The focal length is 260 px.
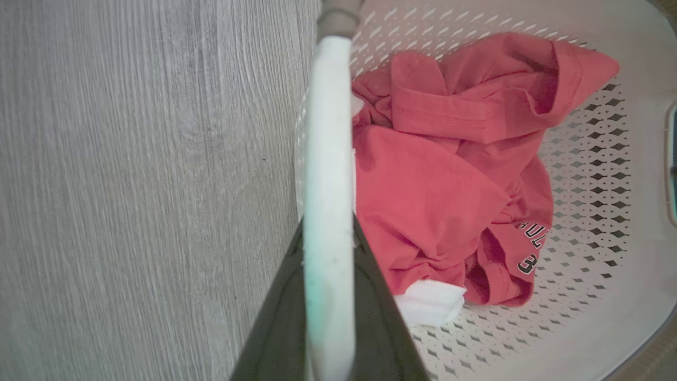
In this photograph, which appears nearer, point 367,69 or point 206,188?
point 367,69

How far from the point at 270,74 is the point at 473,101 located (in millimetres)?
164

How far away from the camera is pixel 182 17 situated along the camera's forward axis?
0.648 feet

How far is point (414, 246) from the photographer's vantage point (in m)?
0.183

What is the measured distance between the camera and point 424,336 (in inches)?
7.47

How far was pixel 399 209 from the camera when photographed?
0.576ft

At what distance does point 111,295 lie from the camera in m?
0.184

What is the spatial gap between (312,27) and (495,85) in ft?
0.531

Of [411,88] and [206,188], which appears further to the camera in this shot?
[206,188]

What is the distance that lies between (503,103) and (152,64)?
0.265 m

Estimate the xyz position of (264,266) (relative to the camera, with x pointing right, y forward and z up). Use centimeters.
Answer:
(-6.2, 21.9, -7.3)

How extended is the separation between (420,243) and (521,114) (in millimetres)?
121

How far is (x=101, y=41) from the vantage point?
181mm

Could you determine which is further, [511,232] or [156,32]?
[511,232]

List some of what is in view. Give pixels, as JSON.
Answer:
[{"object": "white side handle", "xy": [328, 133]}]

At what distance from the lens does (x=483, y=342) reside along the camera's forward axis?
0.604 feet

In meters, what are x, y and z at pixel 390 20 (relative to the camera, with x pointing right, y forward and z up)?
(0.032, 0.151, 0.095)

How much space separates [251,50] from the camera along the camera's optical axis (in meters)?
0.215
